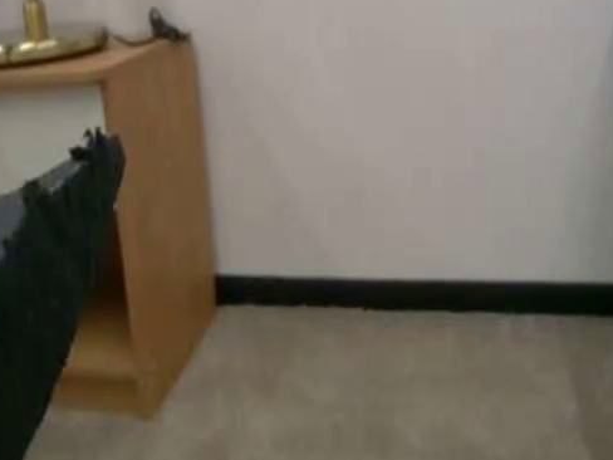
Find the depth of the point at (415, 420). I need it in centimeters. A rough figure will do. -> 96 cm
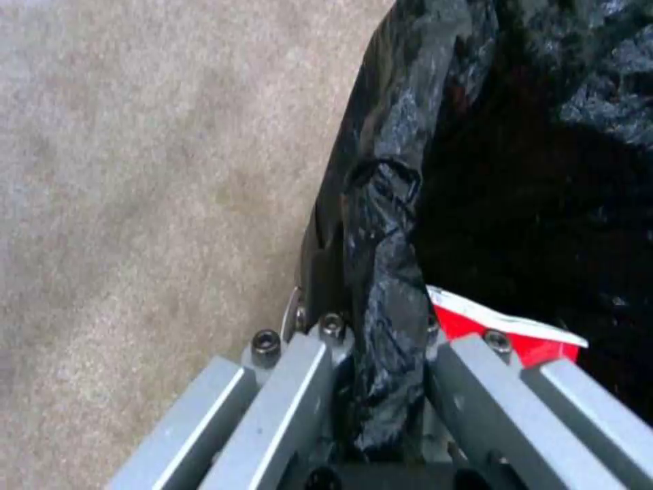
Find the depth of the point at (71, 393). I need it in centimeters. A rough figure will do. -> 28 cm
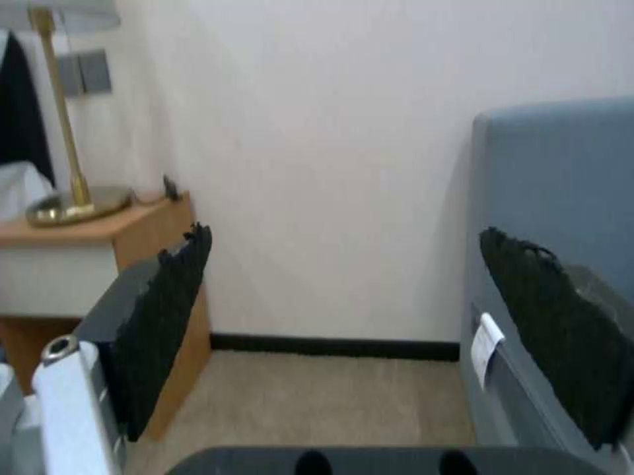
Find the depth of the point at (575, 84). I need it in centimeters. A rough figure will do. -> 79 cm
